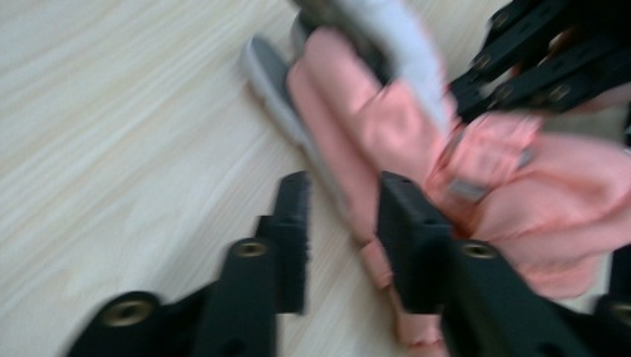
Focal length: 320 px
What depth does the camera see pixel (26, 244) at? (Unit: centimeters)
About 15.1 cm
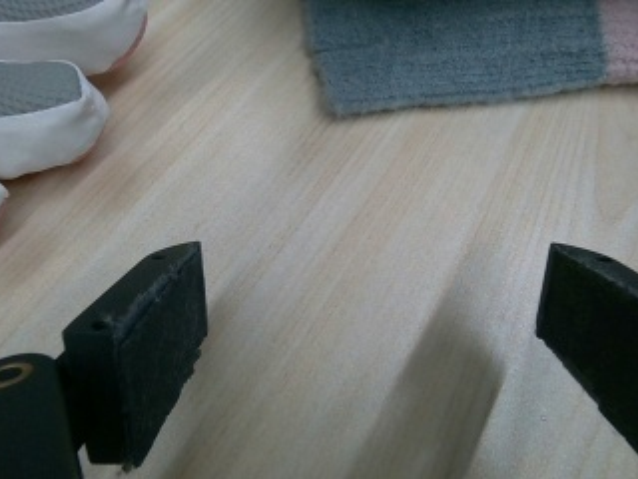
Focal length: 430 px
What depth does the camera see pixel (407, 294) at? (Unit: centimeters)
About 11.5 cm
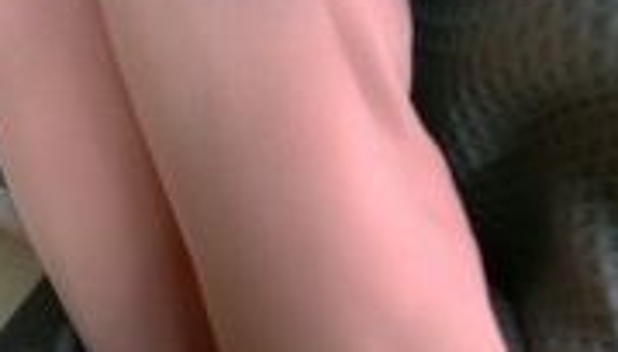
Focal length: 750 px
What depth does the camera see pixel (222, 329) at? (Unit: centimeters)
About 6.3 cm
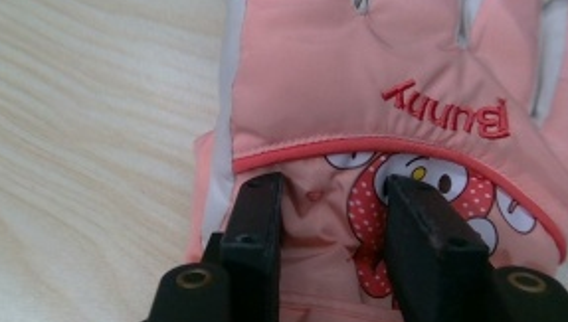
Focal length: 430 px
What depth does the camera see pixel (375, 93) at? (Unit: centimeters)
About 9.8 cm
